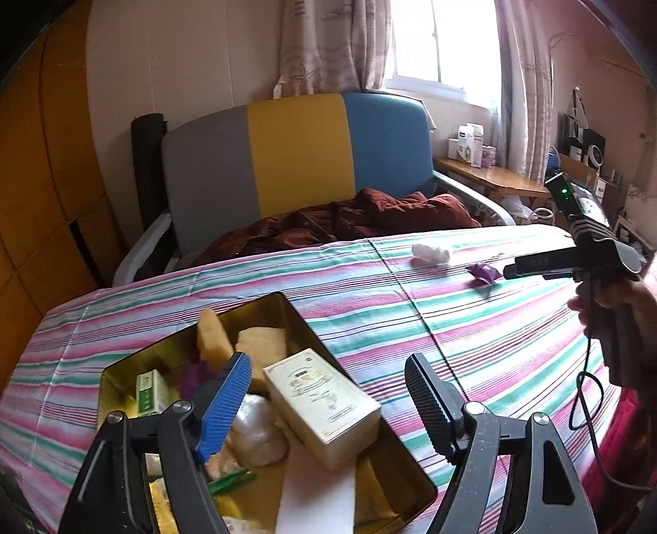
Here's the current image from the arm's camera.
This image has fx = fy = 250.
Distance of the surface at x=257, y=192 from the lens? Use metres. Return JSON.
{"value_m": 0.877}

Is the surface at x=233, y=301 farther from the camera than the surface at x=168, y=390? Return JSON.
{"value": true}

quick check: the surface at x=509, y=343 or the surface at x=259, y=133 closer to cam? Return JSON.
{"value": "surface at x=509, y=343"}

